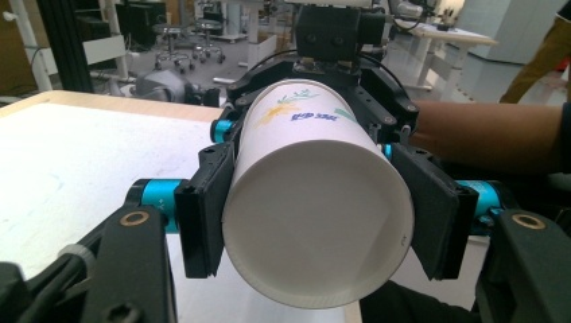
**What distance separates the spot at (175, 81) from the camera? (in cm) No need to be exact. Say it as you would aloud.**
One hundred ninety-one centimetres.

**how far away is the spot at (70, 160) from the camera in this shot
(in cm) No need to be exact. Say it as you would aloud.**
Thirty-six centimetres.

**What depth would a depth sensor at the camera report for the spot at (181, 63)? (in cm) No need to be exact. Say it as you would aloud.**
Three hundred thirteen centimetres.

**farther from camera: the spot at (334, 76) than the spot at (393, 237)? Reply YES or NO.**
YES.

